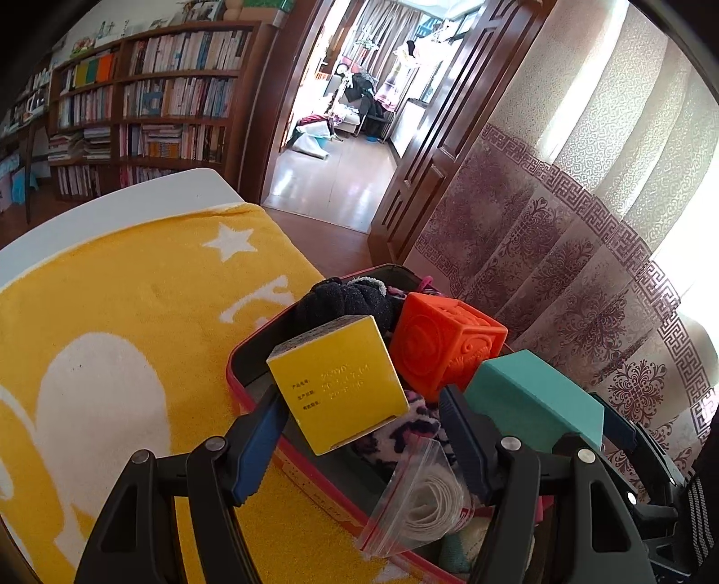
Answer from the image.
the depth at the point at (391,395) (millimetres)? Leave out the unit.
101

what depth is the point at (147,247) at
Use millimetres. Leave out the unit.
229

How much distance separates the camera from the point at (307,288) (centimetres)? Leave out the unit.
26.7

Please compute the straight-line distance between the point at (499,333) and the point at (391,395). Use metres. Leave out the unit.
0.103

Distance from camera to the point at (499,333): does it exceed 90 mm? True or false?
True.

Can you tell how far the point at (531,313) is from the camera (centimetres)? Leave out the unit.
43.0

